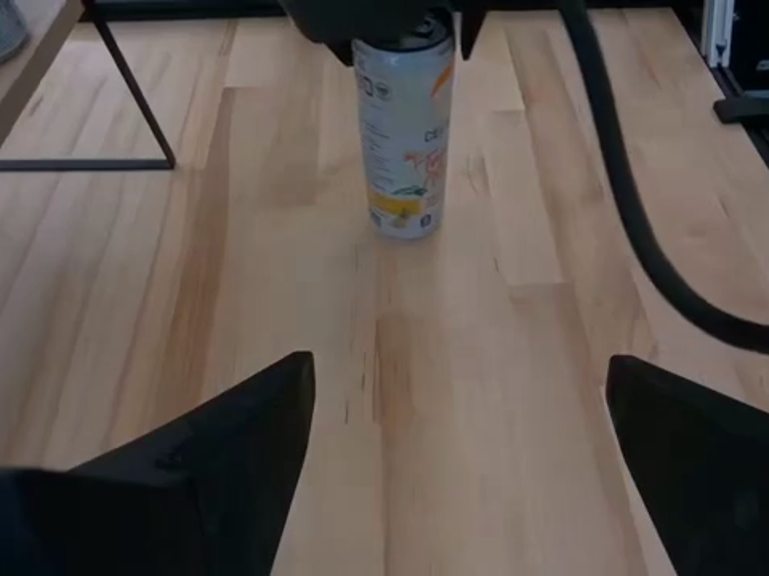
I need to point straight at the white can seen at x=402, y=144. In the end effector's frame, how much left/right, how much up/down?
3 centimeters to the left / 3 centimeters up
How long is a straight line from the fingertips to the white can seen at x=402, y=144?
about 23 centimeters
